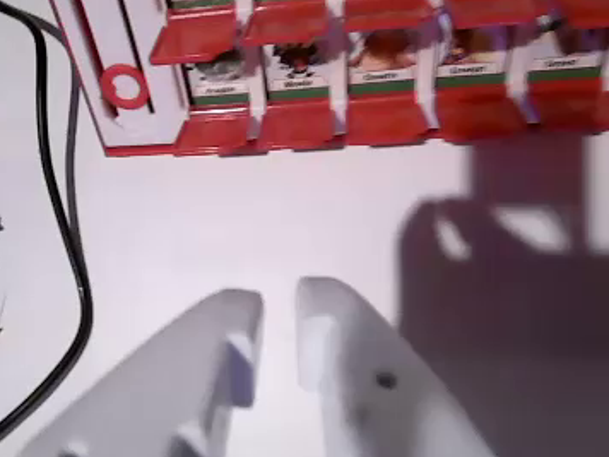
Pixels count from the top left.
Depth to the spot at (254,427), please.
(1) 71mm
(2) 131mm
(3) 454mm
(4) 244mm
4
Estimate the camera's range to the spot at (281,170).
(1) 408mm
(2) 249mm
2
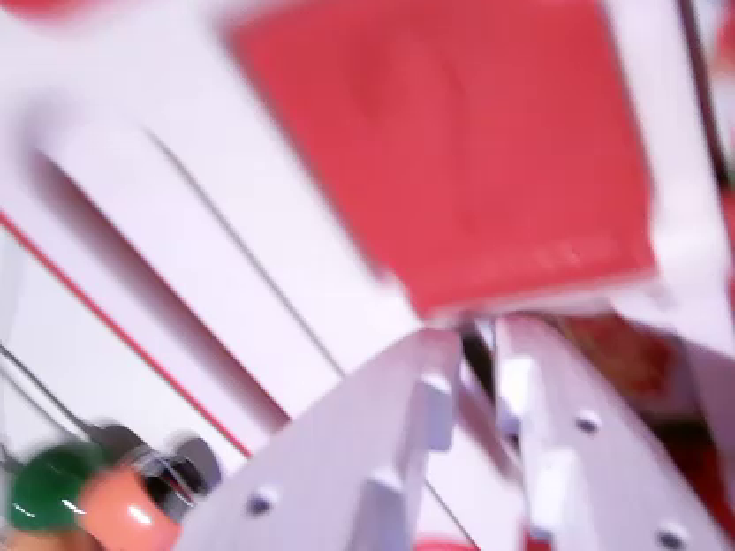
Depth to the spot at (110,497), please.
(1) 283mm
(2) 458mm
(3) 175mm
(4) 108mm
3
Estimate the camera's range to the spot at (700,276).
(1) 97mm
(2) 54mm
2
